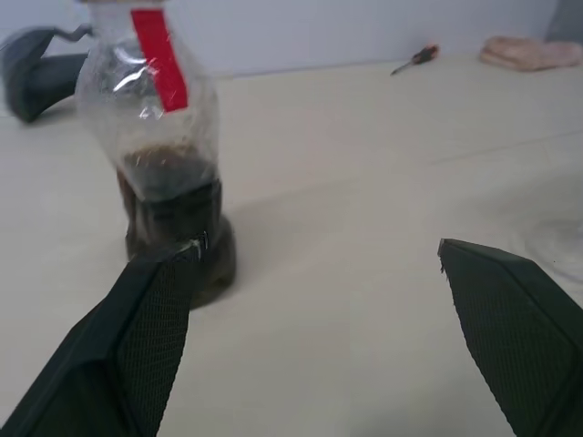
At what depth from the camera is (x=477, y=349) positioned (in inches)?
3.27

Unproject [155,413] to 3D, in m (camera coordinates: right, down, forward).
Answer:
(-0.027, 0.037, 0.069)

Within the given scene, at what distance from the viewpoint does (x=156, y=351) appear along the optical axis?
70 mm

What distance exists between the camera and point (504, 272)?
73mm

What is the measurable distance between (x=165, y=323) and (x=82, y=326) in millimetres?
17

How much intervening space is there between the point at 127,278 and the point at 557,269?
260mm

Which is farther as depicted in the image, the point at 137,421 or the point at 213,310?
the point at 213,310

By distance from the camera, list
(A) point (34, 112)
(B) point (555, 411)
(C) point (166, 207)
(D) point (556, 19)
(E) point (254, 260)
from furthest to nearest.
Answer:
1. (D) point (556, 19)
2. (A) point (34, 112)
3. (E) point (254, 260)
4. (C) point (166, 207)
5. (B) point (555, 411)

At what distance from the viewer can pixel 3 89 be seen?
1.281 ft

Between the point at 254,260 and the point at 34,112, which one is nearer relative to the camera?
the point at 254,260

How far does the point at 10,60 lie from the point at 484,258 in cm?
49.1

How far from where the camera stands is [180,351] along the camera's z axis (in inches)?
3.29

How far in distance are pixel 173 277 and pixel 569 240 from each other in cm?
28.4

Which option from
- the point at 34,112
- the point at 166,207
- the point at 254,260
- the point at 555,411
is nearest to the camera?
the point at 555,411

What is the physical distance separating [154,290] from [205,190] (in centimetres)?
10.6

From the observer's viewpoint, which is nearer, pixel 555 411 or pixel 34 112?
pixel 555 411

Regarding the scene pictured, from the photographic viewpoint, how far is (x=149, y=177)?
0.155m

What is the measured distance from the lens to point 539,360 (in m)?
0.063

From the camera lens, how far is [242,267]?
233 millimetres

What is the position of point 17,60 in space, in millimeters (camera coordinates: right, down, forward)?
(-296, -171, 382)

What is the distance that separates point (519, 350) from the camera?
6.8 cm

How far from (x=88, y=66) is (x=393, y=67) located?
640 mm

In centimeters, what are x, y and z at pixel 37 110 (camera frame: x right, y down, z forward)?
(-30.3, -12.9, 42.2)
